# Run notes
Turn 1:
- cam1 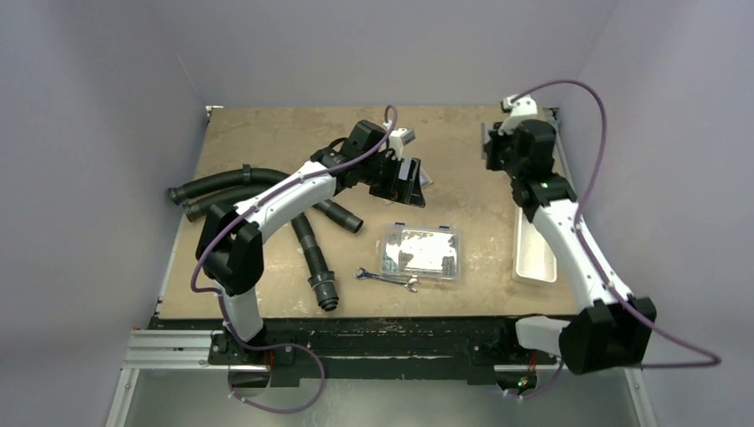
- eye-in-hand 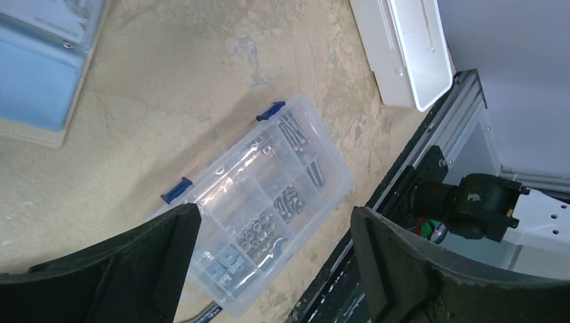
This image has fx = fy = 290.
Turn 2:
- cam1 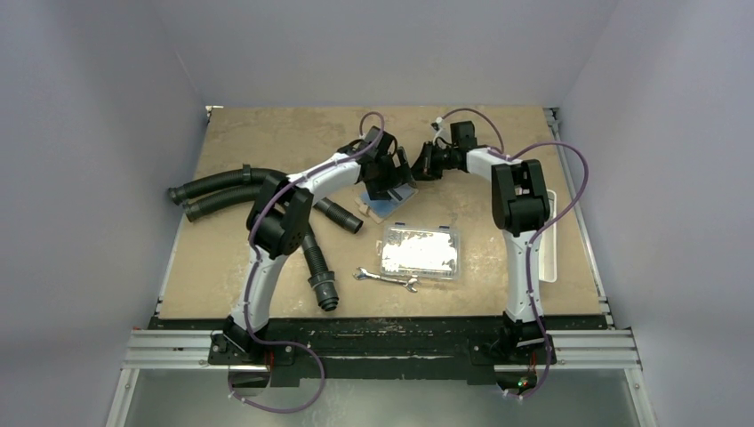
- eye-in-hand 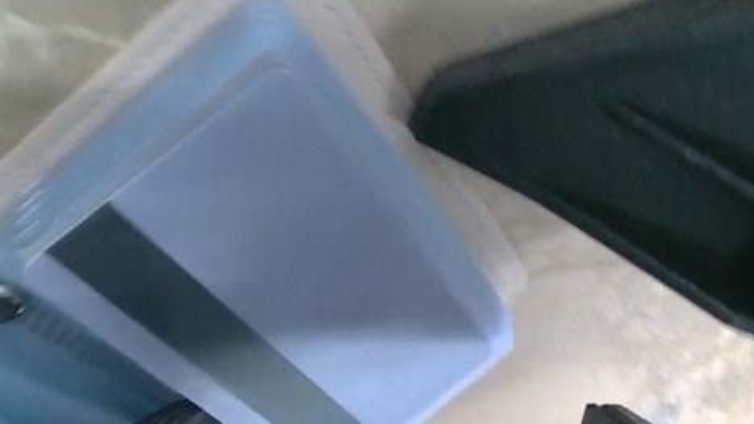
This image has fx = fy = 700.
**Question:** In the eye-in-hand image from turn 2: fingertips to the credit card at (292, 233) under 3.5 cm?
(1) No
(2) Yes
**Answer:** (1) No

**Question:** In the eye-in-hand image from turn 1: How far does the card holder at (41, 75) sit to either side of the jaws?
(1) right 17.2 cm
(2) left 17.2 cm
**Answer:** (2) left 17.2 cm

